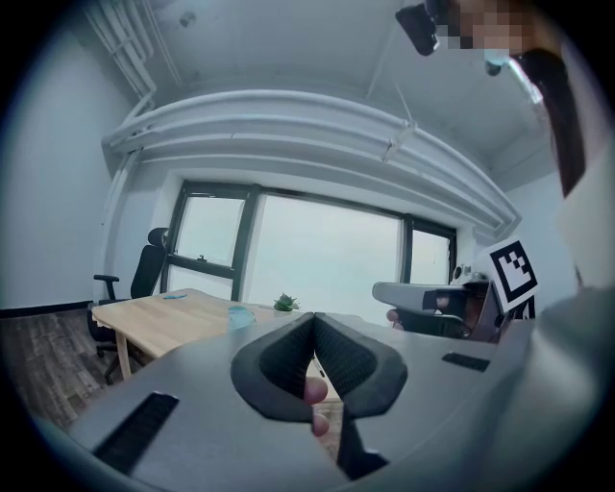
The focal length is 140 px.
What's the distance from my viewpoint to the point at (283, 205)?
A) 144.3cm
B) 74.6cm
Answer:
A) 144.3cm
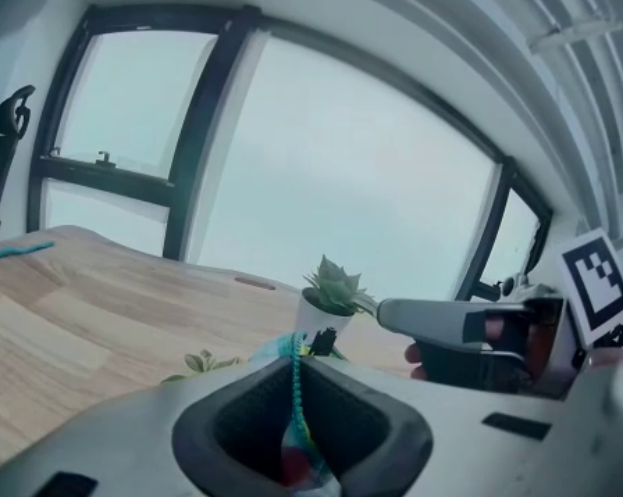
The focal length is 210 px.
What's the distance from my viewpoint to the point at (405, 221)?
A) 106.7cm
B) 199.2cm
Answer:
A) 106.7cm
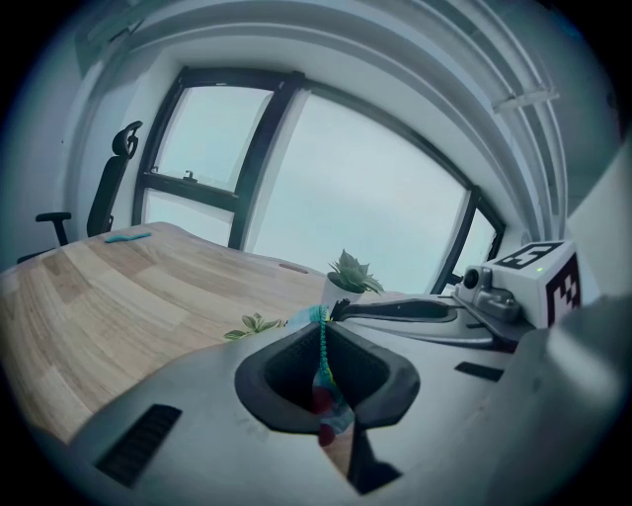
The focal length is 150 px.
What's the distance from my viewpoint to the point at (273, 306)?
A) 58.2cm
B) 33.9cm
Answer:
B) 33.9cm
